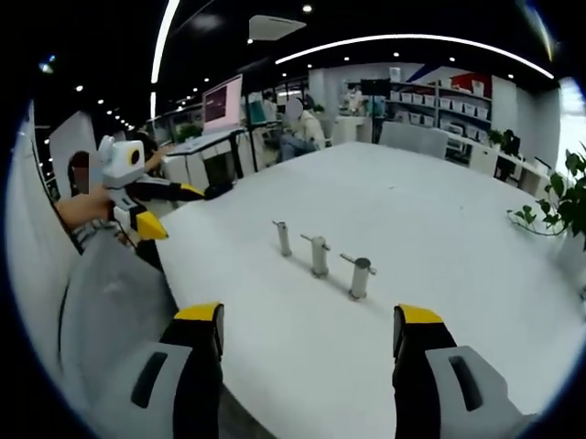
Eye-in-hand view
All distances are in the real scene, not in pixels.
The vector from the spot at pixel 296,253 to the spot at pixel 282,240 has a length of 0.041 m.
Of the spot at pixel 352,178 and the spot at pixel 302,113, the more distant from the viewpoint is the spot at pixel 302,113.
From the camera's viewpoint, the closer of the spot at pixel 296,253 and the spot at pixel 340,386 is the spot at pixel 340,386.
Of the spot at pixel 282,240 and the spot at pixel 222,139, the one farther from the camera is the spot at pixel 222,139.
